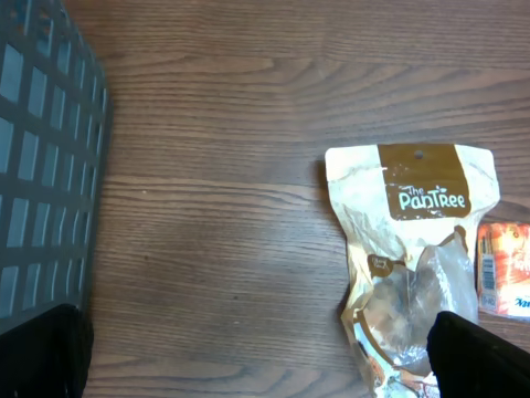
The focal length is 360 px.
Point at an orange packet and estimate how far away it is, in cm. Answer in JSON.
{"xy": [518, 264], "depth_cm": 29.0}
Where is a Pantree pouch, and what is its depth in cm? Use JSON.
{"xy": [413, 191], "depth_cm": 28.1}
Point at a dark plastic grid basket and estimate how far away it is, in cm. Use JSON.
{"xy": [8, 106], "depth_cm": 17.6}
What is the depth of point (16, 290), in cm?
19.9
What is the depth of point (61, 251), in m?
0.254
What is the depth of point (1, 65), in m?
0.168
